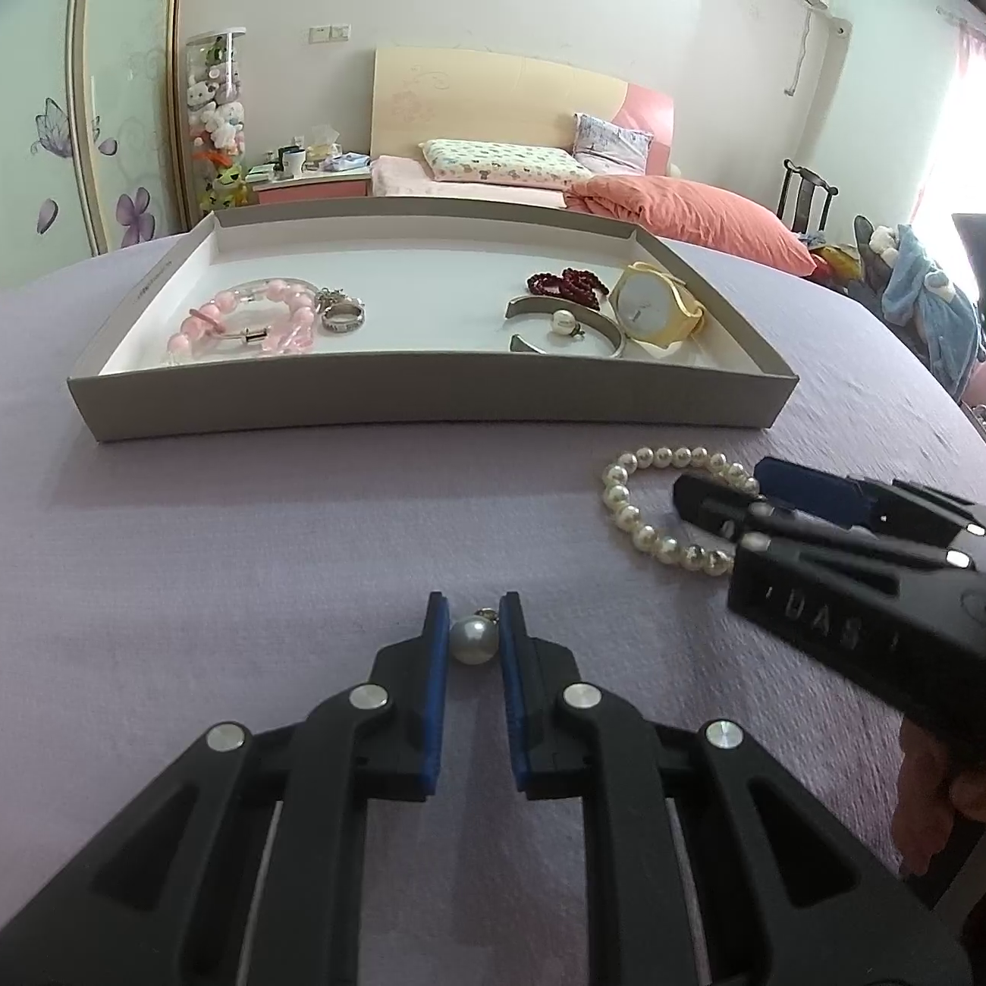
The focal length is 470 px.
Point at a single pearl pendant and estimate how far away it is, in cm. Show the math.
Pixel: (472, 642)
Endpoints: (474, 613), (474, 665)
Size in pixels = 665 - 613 = 52 px
Actual size: about 1.4 cm
Depth = focal length * actual size / size in pixels = 470 * 1.4 / 52 = 12.7 cm
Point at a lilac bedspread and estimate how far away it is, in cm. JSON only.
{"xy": [171, 569], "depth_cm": 12.6}
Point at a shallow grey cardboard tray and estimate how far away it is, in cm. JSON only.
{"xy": [429, 409], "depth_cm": 17.1}
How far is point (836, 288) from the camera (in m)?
1.627
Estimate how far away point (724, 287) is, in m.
0.347
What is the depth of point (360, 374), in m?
0.152
